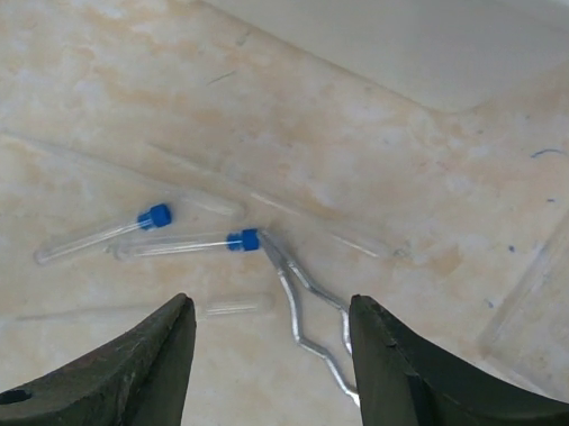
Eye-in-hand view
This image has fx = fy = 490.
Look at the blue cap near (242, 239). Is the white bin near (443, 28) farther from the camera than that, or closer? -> closer
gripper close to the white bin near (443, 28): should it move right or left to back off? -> left
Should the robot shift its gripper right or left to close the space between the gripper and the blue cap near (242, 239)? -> left
